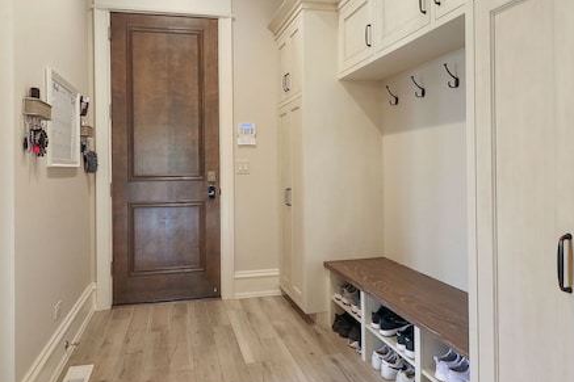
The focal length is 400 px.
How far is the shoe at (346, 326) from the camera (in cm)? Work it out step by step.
Edges: (331, 326), (360, 326)
True size across the view ≈ 19.6 cm
Size in the image = 360 - 331 = 29 px
Depth = focal length * true size / size in the image = 400 * 19.6 / 29 = 270.3 cm
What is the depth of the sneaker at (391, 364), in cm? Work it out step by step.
Edges: (391, 351), (391, 380)
True size across the view ≈ 15.0 cm
Size in the image = 380 - 351 = 29 px
Depth = focal length * true size / size in the image = 400 * 15.0 / 29 = 206.9 cm
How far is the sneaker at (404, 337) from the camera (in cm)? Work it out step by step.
Edges: (409, 324), (409, 351)
True size across the view ≈ 13.7 cm
Size in the image = 351 - 324 = 27 px
Depth = focal length * true size / size in the image = 400 * 13.7 / 27 = 203.0 cm
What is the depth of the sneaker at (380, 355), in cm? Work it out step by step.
Edges: (385, 345), (373, 369)
True size across the view ≈ 14.7 cm
Size in the image = sqrt((385 - 373)^2 + (369 - 345)^2) = 27 px
Depth = focal length * true size / size in the image = 400 * 14.7 / 27 = 217.8 cm
